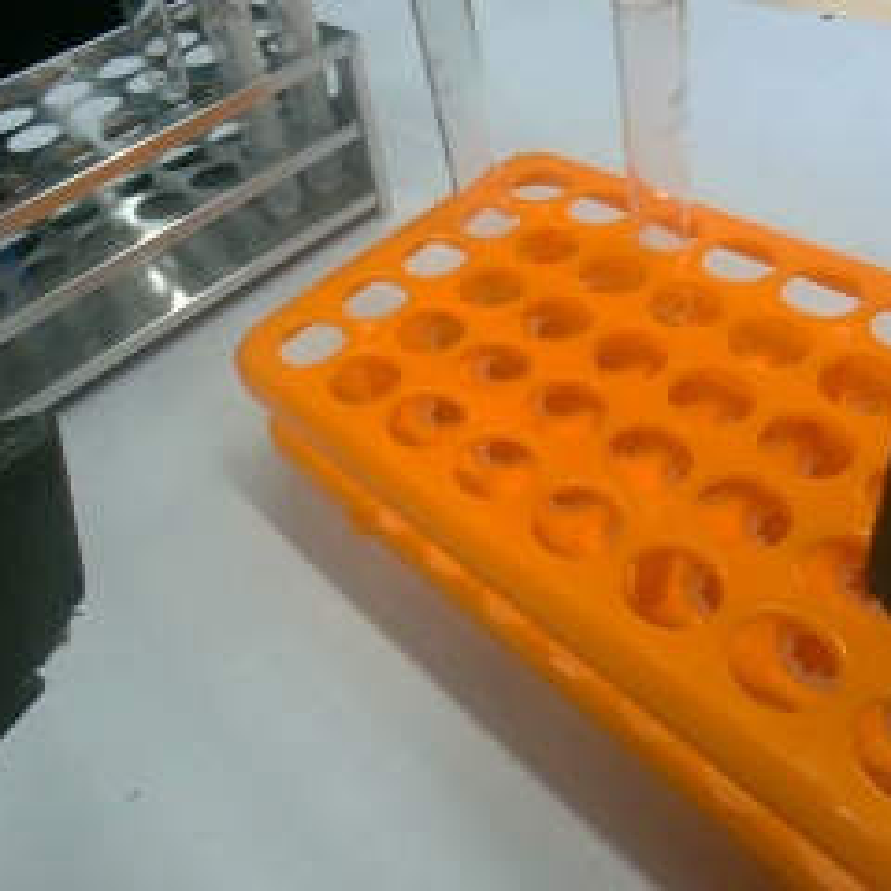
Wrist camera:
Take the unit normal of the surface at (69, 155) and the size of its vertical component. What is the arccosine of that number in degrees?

2 deg.

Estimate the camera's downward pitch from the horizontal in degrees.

47 deg.

